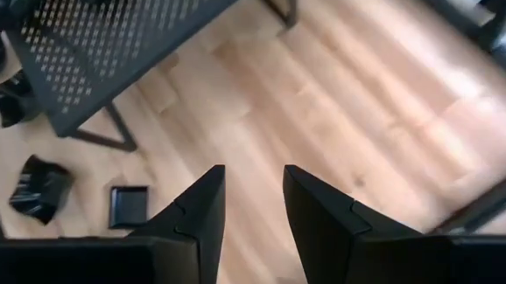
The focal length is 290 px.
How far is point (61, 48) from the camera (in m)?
0.320
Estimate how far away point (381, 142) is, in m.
0.368
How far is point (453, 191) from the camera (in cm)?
33.7
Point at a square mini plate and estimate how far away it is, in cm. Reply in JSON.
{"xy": [130, 197], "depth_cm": 42.2}
